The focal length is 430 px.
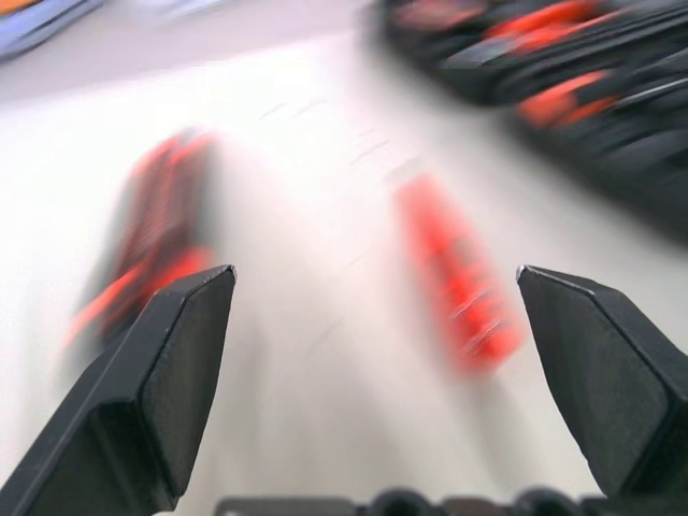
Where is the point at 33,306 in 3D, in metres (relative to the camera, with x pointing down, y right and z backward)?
(0.017, -0.109, -0.147)

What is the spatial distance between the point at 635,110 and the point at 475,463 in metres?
0.19

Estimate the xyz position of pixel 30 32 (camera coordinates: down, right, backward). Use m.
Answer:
(-0.180, -0.247, -0.330)

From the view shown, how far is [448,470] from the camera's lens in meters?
0.11

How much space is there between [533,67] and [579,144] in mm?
62

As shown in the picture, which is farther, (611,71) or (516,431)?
(611,71)

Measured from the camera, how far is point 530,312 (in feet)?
0.32

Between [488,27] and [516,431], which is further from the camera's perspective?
[488,27]

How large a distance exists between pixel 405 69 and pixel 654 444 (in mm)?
257

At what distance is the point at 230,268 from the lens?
0.10m

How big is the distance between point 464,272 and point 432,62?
163mm

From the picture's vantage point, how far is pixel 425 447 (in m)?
0.12

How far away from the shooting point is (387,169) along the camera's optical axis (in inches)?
8.00

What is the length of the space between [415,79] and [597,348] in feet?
0.74

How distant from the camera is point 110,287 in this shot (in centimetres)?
14.7

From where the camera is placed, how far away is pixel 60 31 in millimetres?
351

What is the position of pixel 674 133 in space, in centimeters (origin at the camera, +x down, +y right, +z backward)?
(-5.7, 14.8, -18.8)

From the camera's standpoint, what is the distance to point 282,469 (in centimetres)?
11.3

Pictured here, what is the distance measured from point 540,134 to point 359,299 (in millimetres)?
130

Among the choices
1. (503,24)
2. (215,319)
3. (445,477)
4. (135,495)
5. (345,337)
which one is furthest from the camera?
(503,24)

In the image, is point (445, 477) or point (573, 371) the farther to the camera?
point (445, 477)

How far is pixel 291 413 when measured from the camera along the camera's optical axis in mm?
125

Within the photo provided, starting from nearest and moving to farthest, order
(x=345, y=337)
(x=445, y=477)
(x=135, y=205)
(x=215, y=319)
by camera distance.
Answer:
1. (x=215, y=319)
2. (x=445, y=477)
3. (x=345, y=337)
4. (x=135, y=205)
